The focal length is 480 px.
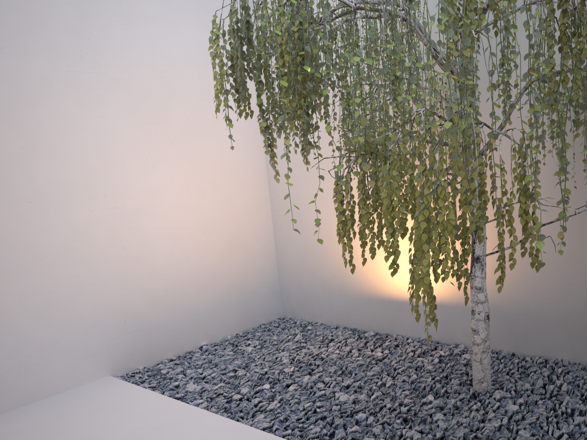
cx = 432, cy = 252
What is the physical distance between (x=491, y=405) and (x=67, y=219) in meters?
2.87

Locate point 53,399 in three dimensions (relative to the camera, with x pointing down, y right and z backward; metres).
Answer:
(0.91, -2.30, -2.98)

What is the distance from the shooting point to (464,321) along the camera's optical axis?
3407mm

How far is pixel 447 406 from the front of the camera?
256 centimetres

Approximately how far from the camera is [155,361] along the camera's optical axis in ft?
11.6

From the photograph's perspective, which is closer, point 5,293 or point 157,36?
point 5,293

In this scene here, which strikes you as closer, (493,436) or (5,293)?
(493,436)

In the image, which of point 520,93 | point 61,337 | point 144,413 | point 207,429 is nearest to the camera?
point 520,93

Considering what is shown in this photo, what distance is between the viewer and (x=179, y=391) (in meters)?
3.01

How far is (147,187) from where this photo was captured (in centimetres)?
344

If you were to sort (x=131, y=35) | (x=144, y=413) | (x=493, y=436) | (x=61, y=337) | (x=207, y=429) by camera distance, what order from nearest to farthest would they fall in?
(x=493, y=436)
(x=207, y=429)
(x=144, y=413)
(x=61, y=337)
(x=131, y=35)

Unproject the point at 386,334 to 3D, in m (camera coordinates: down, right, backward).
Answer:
(0.65, -0.33, -3.80)

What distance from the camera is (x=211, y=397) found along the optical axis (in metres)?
2.90

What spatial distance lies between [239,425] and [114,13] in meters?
2.84

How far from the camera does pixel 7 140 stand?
278 centimetres

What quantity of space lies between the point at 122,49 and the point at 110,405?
2331 mm

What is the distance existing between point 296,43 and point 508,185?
166 cm

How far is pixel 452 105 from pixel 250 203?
10.5 ft

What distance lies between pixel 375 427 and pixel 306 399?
0.61 m

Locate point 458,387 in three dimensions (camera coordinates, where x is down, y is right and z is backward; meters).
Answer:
(0.78, 0.18, -2.80)

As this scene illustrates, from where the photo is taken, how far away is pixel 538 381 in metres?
2.74

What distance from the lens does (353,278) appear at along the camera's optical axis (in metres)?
3.92

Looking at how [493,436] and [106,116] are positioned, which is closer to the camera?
[493,436]
